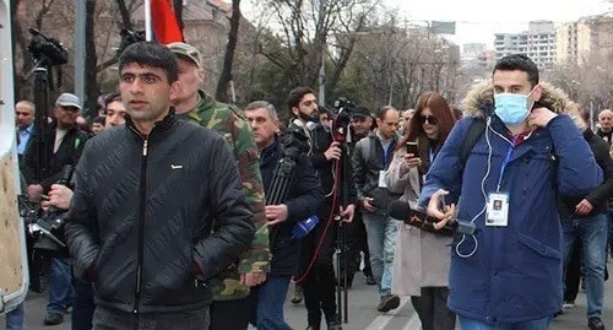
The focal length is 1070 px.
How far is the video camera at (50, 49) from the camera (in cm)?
705.5
